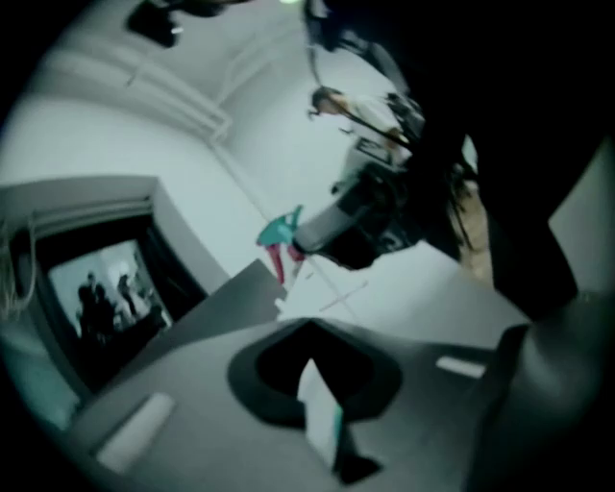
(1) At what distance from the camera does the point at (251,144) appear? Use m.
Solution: Approximately 1.58 m.
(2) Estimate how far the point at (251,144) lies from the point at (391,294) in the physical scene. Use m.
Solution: Straight line: 2.14 m.
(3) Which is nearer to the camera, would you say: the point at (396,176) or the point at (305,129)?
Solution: Pretty sure it's the point at (396,176).
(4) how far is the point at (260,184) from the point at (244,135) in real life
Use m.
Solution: Approximately 0.72 m.
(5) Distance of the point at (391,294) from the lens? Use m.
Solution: I'd estimate 0.30 m.
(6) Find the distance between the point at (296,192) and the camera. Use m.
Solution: Depth: 1.71 m.
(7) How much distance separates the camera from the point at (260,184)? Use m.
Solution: That's 1.73 m.
